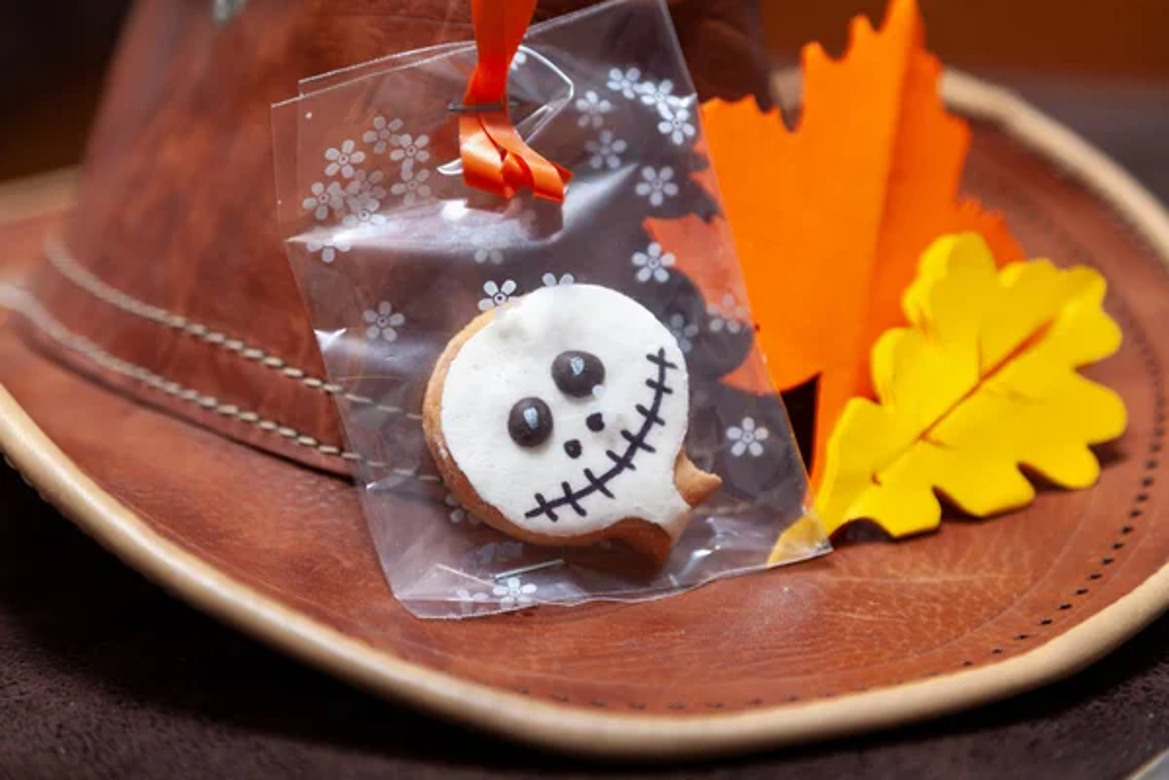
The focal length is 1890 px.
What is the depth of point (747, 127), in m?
0.43
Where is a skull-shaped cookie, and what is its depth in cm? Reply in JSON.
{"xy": [567, 422], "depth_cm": 38.8}
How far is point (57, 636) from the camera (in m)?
0.40
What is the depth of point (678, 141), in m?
0.42
